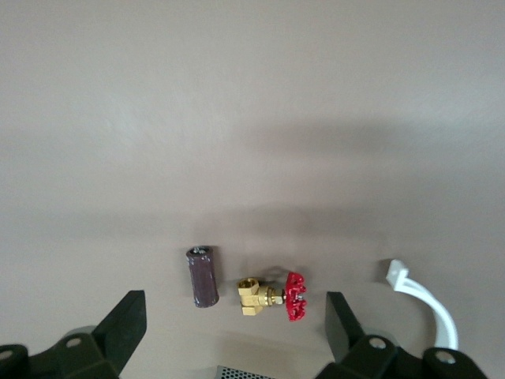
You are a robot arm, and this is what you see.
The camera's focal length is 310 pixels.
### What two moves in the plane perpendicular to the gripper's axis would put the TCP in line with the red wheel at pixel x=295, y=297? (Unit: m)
Go 0.052 meters right and 0.059 meters down.

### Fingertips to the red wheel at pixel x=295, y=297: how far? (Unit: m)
I estimate 0.168 meters.

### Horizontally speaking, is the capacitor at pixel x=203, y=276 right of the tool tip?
no

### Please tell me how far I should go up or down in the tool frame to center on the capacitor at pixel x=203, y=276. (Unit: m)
It's 0.043 meters down.

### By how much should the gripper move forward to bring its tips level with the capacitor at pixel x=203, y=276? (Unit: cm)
16.3 centimeters forward.

